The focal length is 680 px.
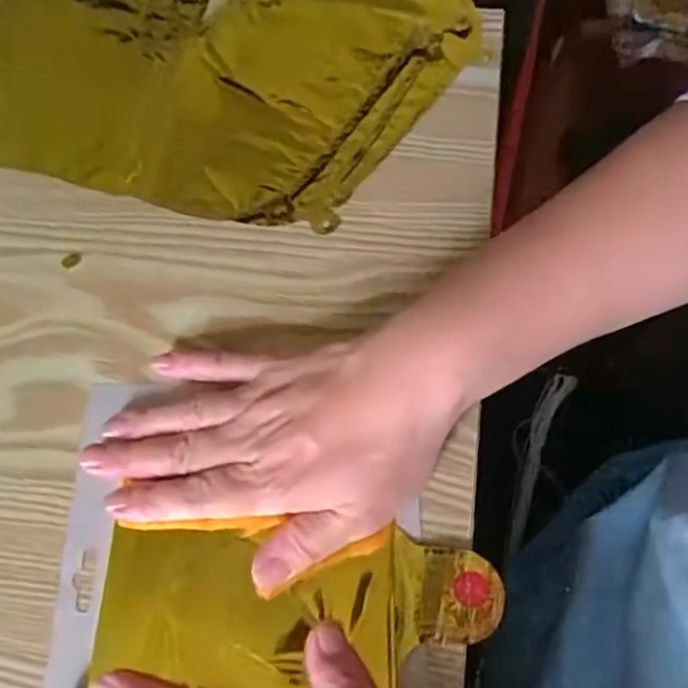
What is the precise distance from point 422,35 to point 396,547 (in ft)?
1.046

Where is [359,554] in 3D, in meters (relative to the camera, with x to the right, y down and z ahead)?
(0.007, 0.095, 0.300)

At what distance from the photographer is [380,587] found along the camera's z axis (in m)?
0.294

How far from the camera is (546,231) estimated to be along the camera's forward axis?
0.953 feet

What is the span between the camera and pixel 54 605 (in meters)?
0.296

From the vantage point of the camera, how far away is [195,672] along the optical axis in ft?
0.913

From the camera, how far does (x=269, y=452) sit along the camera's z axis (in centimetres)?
29.6

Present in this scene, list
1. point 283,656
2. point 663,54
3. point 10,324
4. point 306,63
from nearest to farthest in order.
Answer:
point 283,656 < point 10,324 < point 306,63 < point 663,54

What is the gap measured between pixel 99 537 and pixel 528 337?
0.705 feet

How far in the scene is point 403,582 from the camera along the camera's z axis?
29.5cm

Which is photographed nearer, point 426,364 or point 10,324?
point 426,364

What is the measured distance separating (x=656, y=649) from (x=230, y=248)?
0.287 m

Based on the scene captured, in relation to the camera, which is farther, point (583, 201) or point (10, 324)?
point (10, 324)

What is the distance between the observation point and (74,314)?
14.29 inches

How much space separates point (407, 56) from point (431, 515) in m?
0.283

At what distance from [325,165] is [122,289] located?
0.443ft

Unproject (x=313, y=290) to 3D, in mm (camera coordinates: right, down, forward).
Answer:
(-16, -27, 364)

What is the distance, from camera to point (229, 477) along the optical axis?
298 millimetres

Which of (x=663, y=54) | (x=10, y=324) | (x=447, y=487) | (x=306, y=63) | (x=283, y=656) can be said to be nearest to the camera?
(x=283, y=656)

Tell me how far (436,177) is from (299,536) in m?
0.221

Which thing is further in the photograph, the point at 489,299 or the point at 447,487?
the point at 447,487

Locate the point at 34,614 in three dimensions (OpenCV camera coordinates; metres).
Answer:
(-0.139, 0.122, 0.294)

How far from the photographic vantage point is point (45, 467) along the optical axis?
0.325 meters
